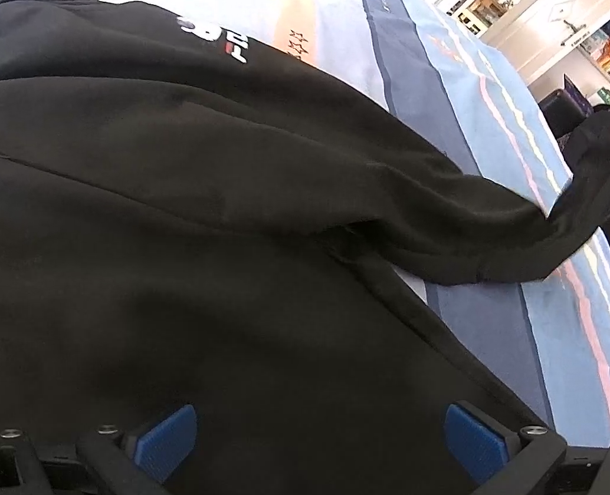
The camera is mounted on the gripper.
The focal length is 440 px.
Assess if point (485, 396) is at a larger distance from the camera than point (90, 372).
(A) Yes
(B) No
-> A
How far into the scene is point (422, 133), counting from the camera?
(A) 102 centimeters
(B) 222 centimeters
(C) 47 centimeters
(D) 22 centimeters
-> C
Verify: point (370, 455) has smaller depth from the camera than point (45, 309).
(A) No
(B) Yes
-> A
